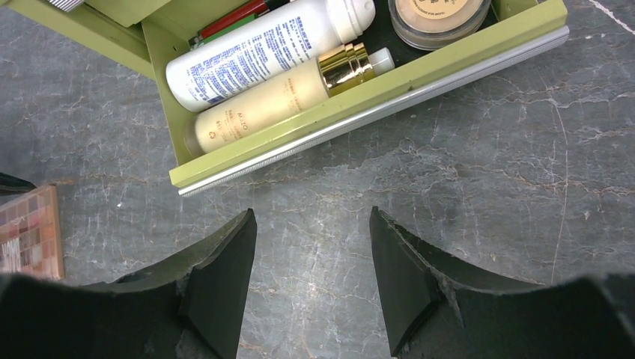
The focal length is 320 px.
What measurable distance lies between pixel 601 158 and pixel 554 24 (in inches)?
3.66

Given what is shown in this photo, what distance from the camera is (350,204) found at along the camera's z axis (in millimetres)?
243

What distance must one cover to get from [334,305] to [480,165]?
5.60 inches

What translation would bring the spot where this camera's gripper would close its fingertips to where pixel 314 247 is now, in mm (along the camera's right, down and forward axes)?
(1, 34, 99)

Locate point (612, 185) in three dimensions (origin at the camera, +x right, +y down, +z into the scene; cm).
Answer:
(17.5, 0.3, 18.9)

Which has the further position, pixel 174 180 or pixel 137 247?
pixel 137 247

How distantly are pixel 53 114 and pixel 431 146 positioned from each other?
1.414ft

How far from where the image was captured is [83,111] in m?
0.366

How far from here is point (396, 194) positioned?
0.762ft

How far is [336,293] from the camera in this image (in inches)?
9.40

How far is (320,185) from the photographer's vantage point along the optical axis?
9.99 inches

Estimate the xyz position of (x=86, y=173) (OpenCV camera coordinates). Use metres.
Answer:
(-0.251, -0.008, 0.352)

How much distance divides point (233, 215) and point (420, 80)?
0.609 feet

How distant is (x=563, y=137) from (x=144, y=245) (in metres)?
0.349

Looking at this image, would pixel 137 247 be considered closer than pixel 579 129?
No

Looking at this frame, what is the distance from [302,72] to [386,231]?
0.431ft

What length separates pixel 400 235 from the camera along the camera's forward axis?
0.352 ft

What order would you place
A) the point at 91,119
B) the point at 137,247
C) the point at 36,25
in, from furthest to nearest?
1. the point at 36,25
2. the point at 91,119
3. the point at 137,247

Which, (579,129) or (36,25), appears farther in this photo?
(36,25)

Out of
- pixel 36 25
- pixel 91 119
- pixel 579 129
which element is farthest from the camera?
pixel 36 25

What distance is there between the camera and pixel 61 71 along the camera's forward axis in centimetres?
39.0

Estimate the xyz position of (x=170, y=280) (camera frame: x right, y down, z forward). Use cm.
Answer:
(-3.2, 2.2, 7.0)

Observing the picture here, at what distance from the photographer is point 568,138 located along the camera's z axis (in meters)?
0.199

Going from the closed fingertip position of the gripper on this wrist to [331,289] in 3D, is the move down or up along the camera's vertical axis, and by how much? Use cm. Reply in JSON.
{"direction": "down", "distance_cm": 6.4}

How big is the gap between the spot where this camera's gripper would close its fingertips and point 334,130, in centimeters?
6.3

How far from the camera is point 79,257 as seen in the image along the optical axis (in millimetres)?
340

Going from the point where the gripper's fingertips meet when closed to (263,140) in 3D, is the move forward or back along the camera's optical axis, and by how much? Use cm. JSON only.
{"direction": "forward", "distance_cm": 4.9}
